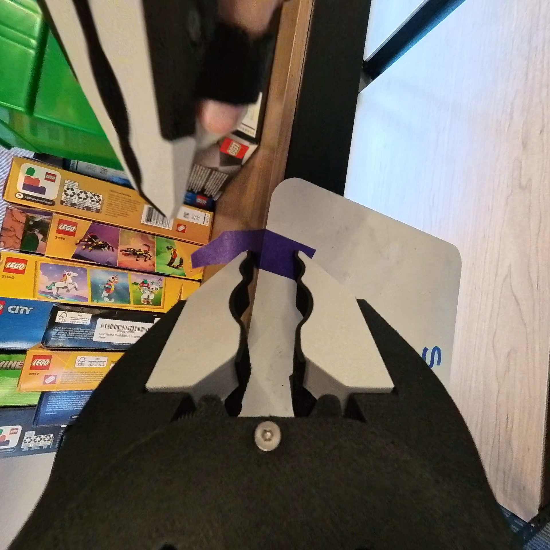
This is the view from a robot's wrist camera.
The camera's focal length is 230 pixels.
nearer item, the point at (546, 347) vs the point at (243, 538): point at (243, 538)
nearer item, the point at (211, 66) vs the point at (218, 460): point at (218, 460)
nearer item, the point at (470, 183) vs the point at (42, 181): point at (42, 181)
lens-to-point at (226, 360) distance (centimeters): 7.1
